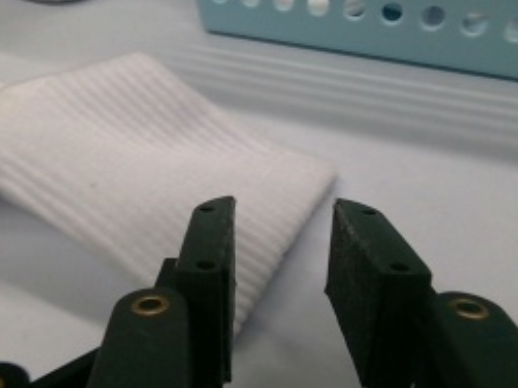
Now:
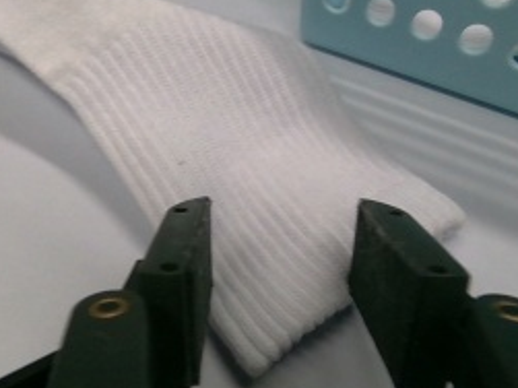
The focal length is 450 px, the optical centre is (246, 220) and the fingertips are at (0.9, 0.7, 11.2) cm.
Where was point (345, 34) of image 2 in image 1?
[243, 19]
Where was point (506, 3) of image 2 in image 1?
out of view
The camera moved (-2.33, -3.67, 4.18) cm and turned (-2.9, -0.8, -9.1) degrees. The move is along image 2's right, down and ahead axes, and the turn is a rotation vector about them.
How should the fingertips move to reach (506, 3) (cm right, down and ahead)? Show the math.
Same point in image 1: out of view, so can't triangulate
Depth by eye ≈ 12.0 cm
Right of the camera = (x - centre x) · depth / focal length = (506 - 246) · 12.0 / 450 = 6.9 cm
Down from the camera = (y - centre y) · depth / focal length = (3 - 220) · 12.0 / 450 = -5.8 cm
From the fingertips = (right, down, depth) - fingertips = (6.9, -5.8, 12.0) - (0.9, 0.7, 11.2) = (6.0, -6.5, 0.8) cm
Would closing now pinch that exact spot? no
